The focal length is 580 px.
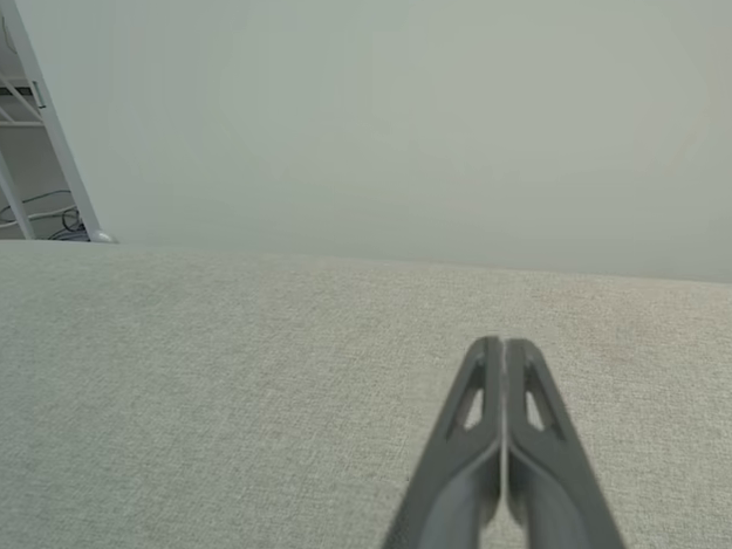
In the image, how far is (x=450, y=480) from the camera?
0.235 feet

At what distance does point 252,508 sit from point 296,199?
21.49 inches

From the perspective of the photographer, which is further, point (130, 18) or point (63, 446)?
point (130, 18)

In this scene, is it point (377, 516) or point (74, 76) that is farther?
point (74, 76)

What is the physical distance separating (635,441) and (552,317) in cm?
12.8

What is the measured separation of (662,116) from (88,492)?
22.63 inches

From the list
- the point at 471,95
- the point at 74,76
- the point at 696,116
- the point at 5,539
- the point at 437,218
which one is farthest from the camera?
the point at 74,76

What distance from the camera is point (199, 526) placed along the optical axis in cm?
27.2

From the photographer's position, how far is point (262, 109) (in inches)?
28.82

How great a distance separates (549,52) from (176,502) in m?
0.517

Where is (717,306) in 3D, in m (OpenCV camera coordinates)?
(0.256, 0.023, 0.384)

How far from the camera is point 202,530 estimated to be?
0.269 meters

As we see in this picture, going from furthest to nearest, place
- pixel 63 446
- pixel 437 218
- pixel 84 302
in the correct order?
1. pixel 437 218
2. pixel 84 302
3. pixel 63 446

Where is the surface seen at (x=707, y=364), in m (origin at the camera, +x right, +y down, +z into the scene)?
(0.208, 0.055, 0.319)

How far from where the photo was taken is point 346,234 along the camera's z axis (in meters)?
0.779

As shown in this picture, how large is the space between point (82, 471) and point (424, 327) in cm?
20.4

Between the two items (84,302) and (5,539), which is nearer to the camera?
(5,539)

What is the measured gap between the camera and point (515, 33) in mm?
576

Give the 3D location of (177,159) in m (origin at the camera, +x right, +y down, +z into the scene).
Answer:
(-0.240, -0.148, 0.819)

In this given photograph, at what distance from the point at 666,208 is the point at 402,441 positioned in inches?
18.51

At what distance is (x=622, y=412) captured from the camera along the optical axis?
0.954ft

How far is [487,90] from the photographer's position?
615 millimetres

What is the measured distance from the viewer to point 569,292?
16.56 inches
